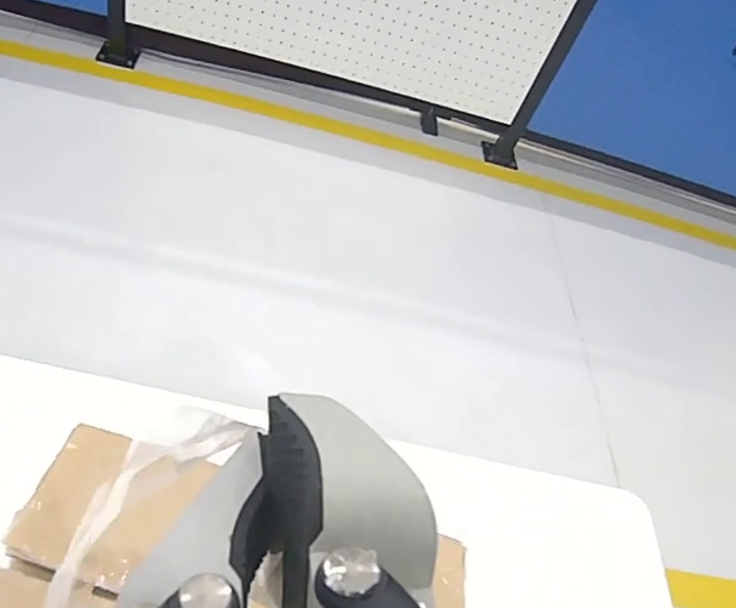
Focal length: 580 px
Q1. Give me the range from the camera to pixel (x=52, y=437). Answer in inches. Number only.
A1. 21.6

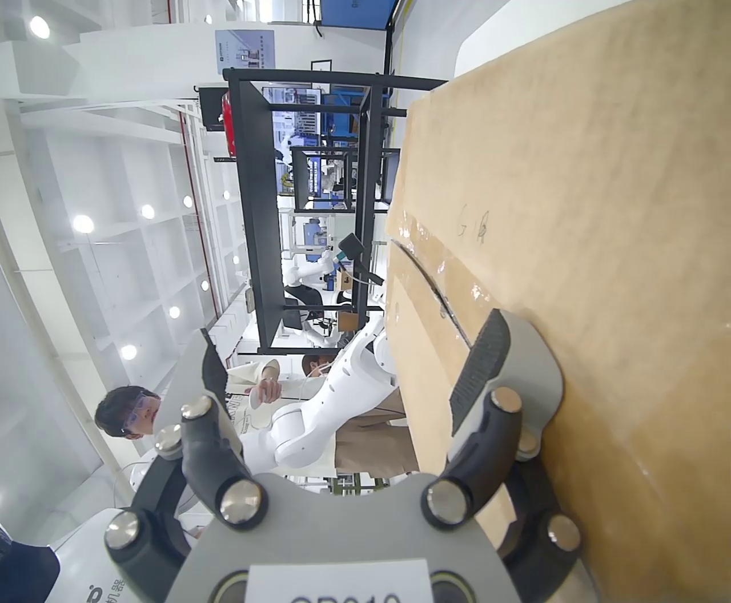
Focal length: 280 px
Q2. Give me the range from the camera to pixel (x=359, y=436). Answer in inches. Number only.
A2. 36.9

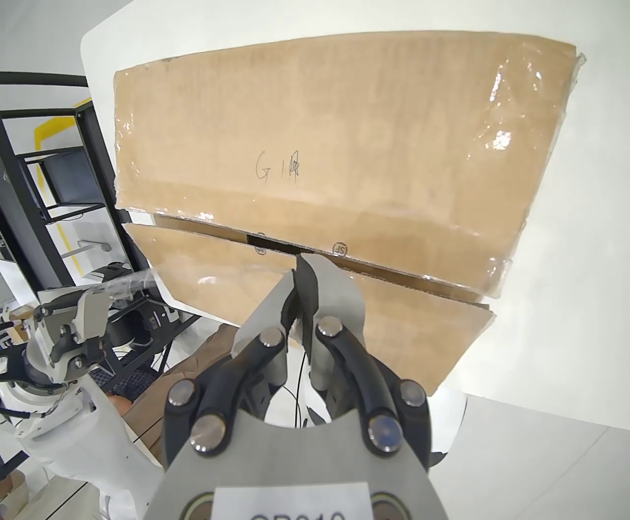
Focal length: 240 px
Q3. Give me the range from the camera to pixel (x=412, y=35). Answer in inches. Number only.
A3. 4.3

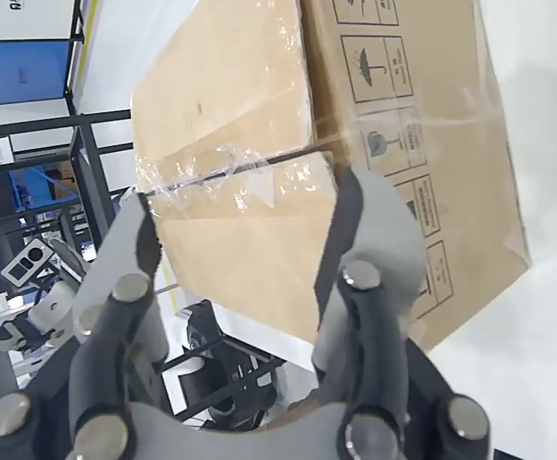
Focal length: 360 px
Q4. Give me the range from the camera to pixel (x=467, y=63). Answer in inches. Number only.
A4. 9.0

